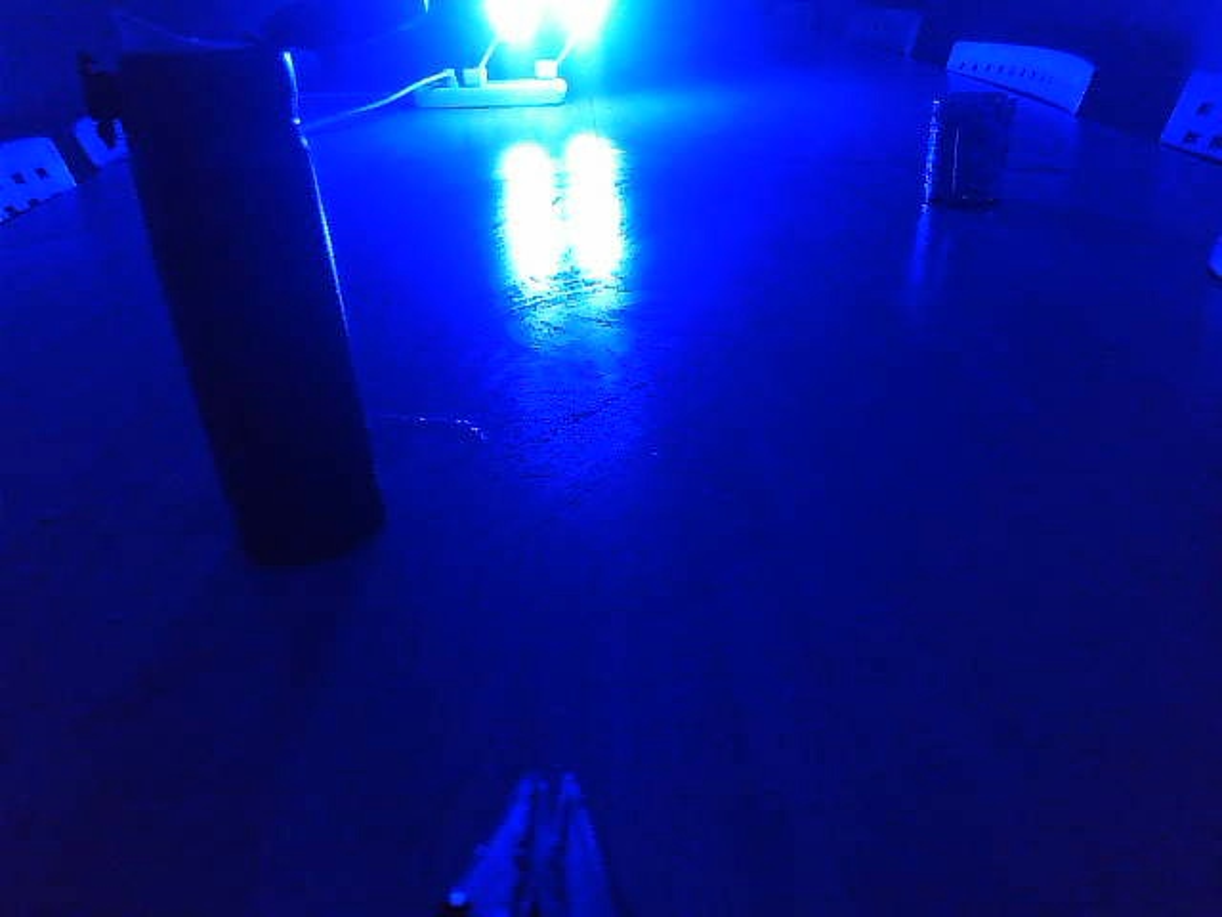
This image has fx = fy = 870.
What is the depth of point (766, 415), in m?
0.486
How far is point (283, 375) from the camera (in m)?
0.346
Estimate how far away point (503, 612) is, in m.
0.348
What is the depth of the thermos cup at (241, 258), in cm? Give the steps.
Physical size ≈ 20.4 cm
Endpoints: (194, 46), (310, 560)
Size in pixels = sqrt((310 - 194)^2 + (560 - 46)^2) = 527 px
Distance = focal length * physical size / size in pixels = 870 * 20.4 / 527 = 33.7 cm
